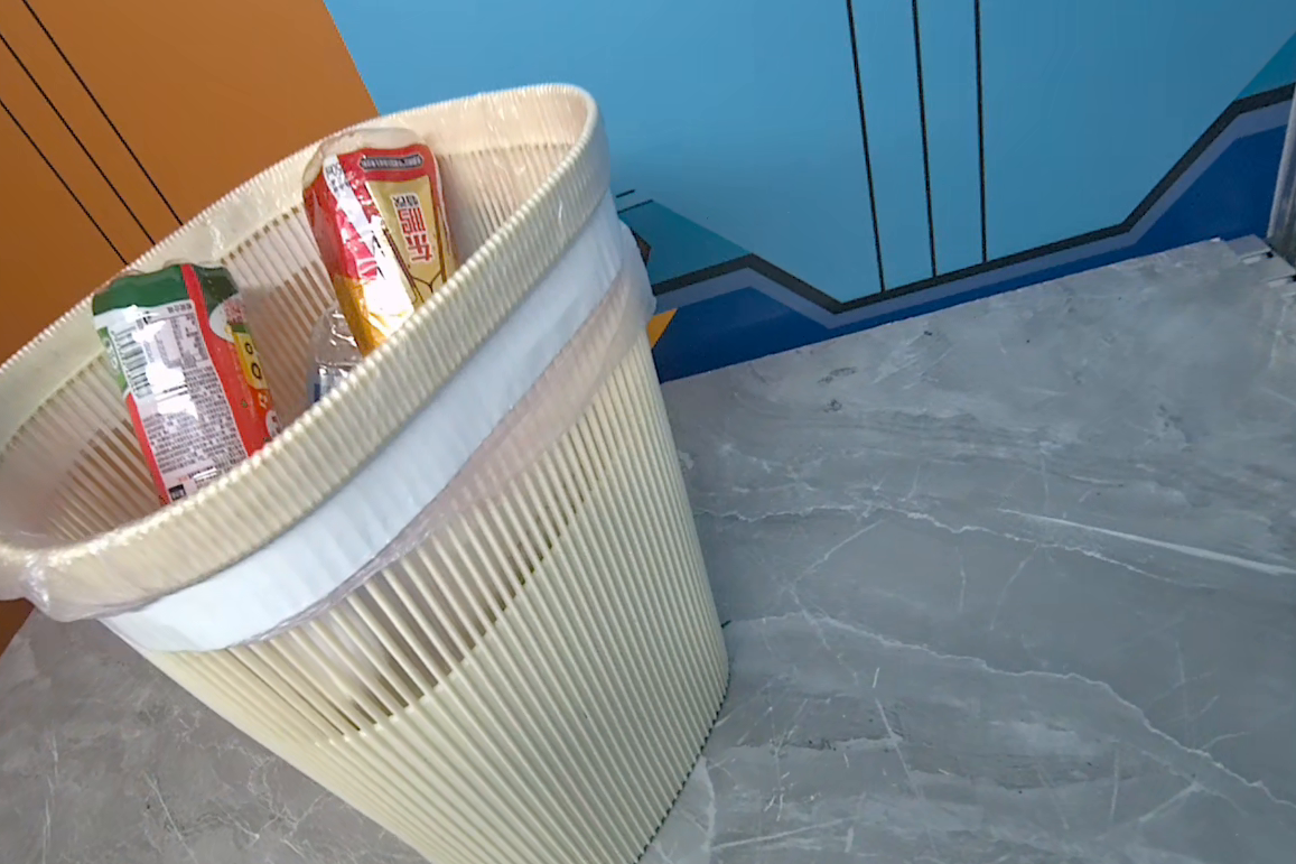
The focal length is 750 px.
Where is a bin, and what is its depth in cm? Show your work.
Location: (429, 600)
Endpoints: (238, 726), (605, 144)
Span in pixels = √((605 − 238)² + (726 − 144)²) = 688 px
Real span ≈ 21.4 cm
Distance from the camera = focal length × real span / span in pixels = 750 × 21.4 / 688 = 23.3 cm
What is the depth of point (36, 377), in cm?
33.7
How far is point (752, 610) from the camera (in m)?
0.46
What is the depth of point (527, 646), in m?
0.27
